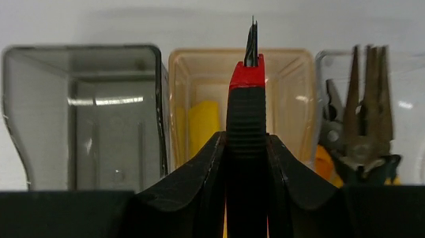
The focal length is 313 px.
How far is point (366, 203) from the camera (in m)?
0.033
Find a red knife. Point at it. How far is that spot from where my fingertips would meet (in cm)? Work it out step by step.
Where the fingertips would meet: pixel (245, 139), depth ≈ 14.9 cm
Red knife: pixel (247, 107), depth ≈ 12.1 cm
Ahead = object depth - fingertip depth = 12.1 - 14.9 = -2.8 cm
Right of the fingertips ≈ 0.1 cm
Down from the fingertips ≈ -1.7 cm
Total distance = √(ahead² + right² + down²) = √((-2.8)² + 0.1² + (-1.7)²) = 3.3 cm
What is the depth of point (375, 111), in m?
0.176
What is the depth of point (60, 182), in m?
0.210
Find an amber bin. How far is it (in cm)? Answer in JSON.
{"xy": [288, 77], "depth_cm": 21.3}
